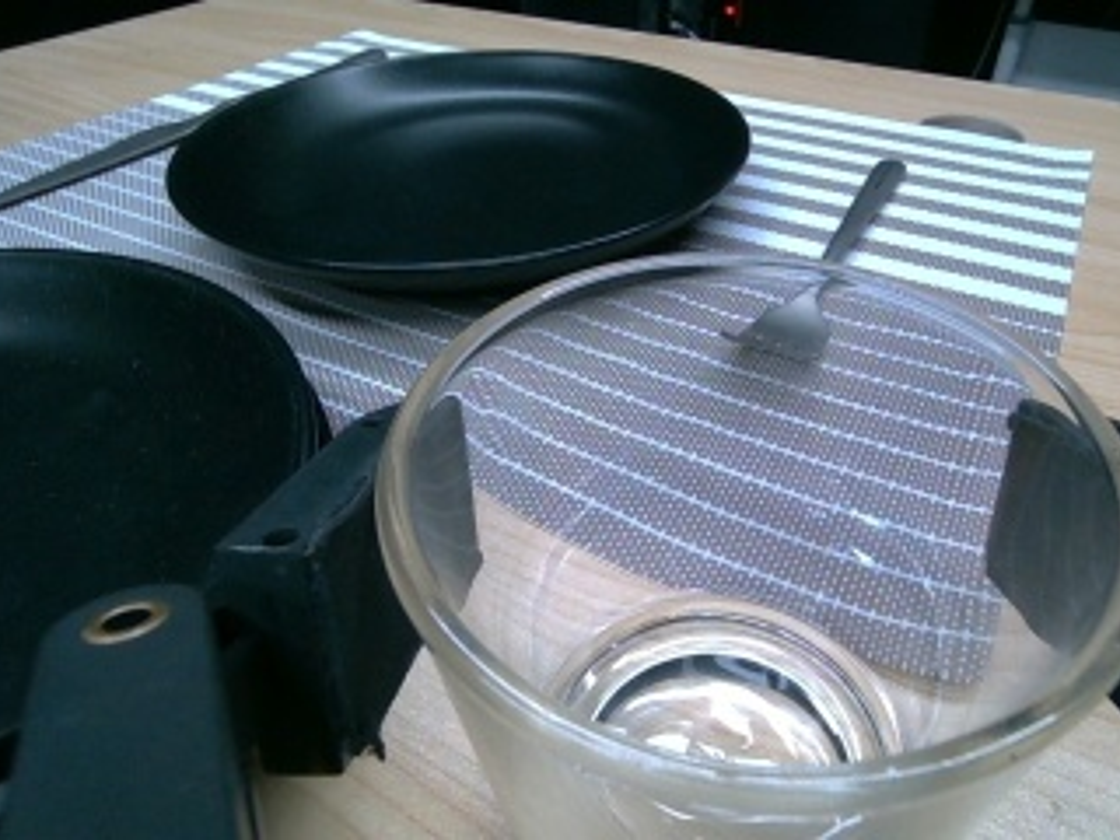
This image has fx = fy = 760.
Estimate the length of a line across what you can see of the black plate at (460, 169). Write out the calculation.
Actual size ≈ 19.5 cm
Edge pixels: (169, 171), (736, 171)
Size in the image = 736 - 169 = 567 px
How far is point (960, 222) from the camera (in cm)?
29.3
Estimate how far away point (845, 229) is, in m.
0.277
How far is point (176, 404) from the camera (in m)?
0.173
